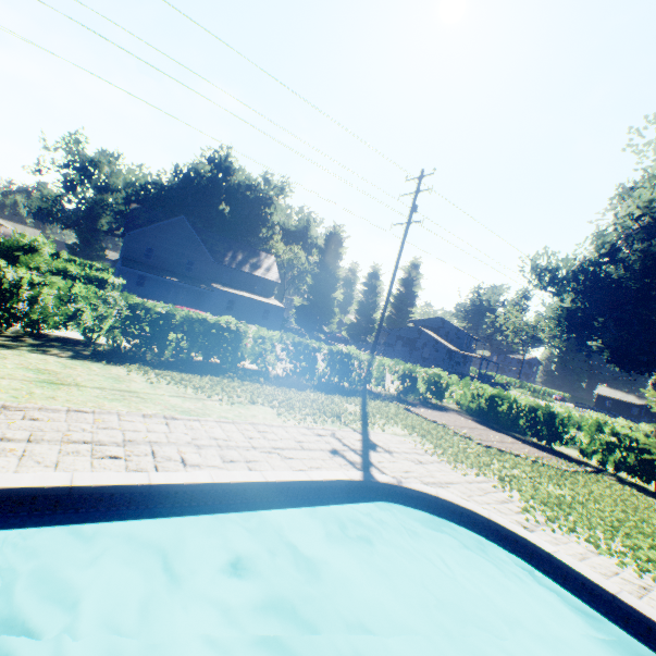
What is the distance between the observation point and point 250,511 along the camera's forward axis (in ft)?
17.6

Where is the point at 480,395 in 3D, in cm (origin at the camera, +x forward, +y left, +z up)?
(1846, -796, -351)

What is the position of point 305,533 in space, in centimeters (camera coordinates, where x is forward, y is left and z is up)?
(602, 40, -350)

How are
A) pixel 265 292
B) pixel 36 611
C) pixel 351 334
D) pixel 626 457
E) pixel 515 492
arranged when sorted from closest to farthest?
pixel 36 611 < pixel 515 492 < pixel 626 457 < pixel 265 292 < pixel 351 334

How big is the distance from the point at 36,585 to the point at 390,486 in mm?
5253

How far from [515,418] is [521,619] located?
39.9 feet

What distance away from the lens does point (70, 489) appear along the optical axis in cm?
396

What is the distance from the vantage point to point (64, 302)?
979 cm

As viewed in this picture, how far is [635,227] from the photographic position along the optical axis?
21.3m

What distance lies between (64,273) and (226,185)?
135 feet

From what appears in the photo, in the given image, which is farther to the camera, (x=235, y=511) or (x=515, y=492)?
(x=515, y=492)

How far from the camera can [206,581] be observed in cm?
514

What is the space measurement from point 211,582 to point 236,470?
1.56 m

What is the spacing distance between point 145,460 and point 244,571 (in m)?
2.33

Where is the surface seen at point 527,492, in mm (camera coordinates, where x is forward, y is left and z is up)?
(8341, -4663, -3844)

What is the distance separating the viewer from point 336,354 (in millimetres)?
15196

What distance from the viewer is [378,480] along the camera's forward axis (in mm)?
6610

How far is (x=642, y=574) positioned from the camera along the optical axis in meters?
5.95

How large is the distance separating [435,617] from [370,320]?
56.5 m

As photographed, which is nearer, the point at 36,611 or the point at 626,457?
the point at 36,611

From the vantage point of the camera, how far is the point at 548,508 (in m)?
7.69

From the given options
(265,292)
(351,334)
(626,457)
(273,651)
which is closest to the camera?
(273,651)
